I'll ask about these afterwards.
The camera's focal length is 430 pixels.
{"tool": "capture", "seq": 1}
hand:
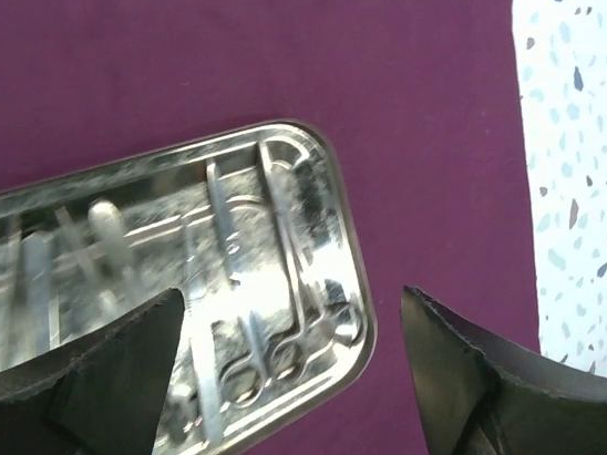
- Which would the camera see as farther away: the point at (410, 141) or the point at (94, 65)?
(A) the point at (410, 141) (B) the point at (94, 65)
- A
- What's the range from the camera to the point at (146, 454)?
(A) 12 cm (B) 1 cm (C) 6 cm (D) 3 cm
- A
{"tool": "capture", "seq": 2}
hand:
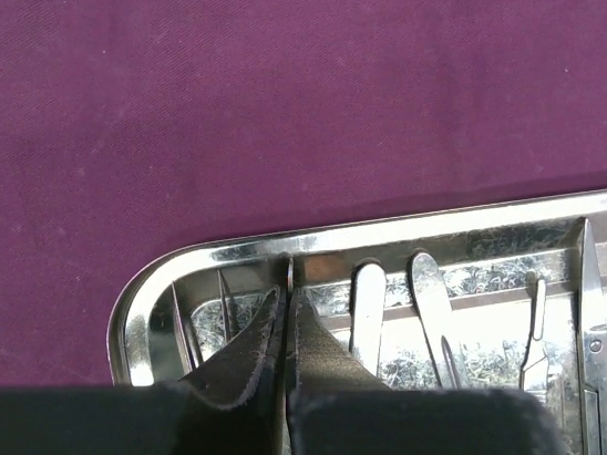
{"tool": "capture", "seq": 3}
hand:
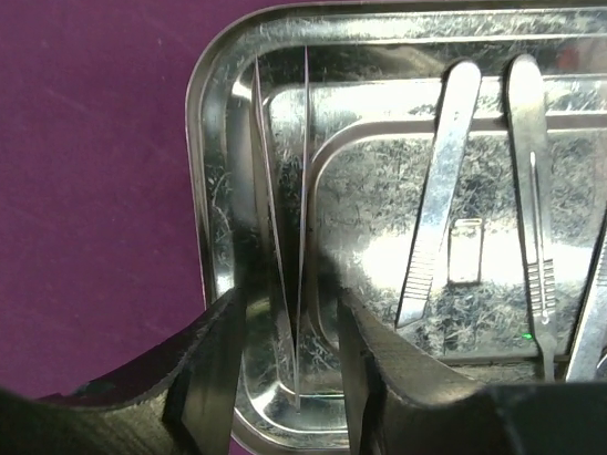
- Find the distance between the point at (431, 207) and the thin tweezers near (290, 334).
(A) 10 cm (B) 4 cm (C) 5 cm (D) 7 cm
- D
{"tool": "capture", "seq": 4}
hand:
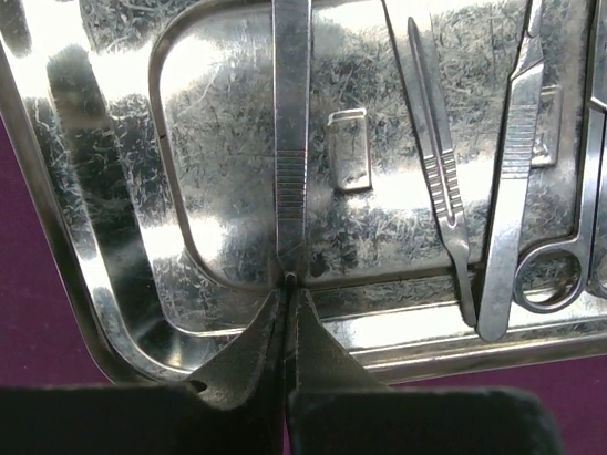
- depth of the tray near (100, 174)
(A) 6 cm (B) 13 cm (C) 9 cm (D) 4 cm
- B
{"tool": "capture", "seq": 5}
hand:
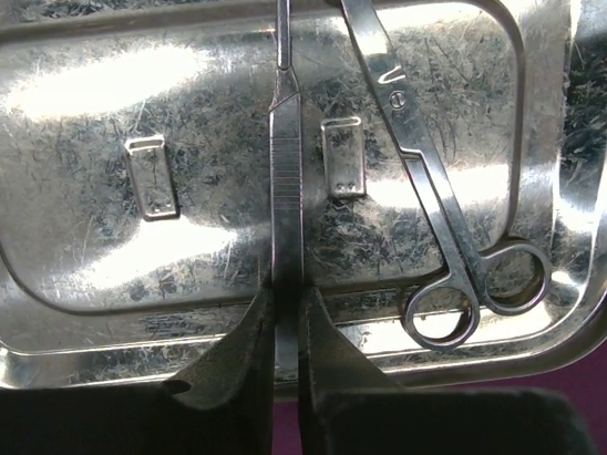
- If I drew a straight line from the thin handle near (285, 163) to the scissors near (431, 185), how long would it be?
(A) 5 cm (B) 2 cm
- A
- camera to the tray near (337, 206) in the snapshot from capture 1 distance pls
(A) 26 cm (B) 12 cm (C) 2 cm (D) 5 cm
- A
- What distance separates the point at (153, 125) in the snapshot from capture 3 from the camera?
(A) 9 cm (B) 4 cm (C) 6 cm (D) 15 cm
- D
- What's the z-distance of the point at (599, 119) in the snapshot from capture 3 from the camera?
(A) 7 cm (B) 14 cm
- B
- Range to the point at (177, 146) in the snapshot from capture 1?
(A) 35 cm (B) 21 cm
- B
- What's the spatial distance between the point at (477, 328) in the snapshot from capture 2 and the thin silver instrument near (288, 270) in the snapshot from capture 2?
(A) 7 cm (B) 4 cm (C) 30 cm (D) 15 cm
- A
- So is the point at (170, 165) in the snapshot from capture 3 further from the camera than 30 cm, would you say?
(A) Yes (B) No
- B
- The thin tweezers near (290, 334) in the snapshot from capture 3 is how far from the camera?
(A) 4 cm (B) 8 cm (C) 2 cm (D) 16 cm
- D
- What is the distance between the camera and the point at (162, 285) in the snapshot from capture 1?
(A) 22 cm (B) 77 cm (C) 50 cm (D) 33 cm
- A
